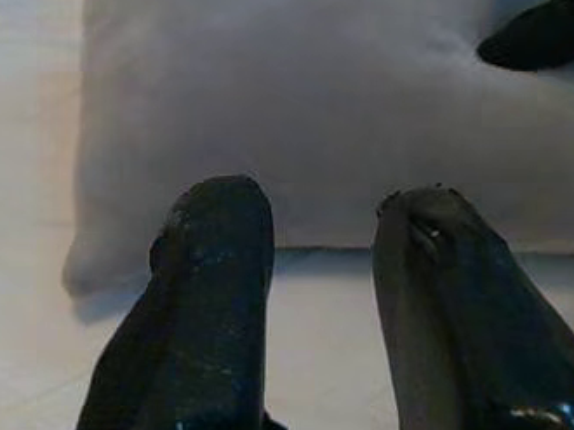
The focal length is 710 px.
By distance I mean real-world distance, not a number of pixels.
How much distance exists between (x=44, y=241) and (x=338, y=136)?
166mm

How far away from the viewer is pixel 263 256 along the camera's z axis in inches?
3.19

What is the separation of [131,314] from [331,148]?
0.802ft

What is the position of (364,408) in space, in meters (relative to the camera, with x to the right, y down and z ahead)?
(0.034, 0.084, 0.320)

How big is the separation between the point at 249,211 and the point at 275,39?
0.22 meters

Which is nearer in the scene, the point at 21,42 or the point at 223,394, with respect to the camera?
the point at 223,394

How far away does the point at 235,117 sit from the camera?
0.30 meters

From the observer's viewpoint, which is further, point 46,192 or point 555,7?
point 46,192

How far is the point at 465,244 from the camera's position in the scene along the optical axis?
7.9 centimetres

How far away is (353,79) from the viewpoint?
30.6cm

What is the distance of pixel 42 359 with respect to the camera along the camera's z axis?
324 mm

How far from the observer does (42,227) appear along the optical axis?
375 mm

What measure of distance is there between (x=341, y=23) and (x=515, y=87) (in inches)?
3.24

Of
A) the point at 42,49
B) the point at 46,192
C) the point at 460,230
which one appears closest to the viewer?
the point at 460,230

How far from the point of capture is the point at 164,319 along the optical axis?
0.07m

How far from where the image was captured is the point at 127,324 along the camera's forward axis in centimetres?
7.6

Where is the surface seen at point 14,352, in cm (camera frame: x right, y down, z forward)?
(-12.4, 6.2, 32.6)

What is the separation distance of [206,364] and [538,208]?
0.31 m

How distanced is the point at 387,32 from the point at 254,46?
0.190ft

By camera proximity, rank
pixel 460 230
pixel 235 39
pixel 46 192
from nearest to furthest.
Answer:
pixel 460 230
pixel 235 39
pixel 46 192

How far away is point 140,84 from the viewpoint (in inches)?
12.13

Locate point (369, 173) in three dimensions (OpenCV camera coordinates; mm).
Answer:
(37, -19, 324)

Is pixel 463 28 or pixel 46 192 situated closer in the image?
pixel 463 28
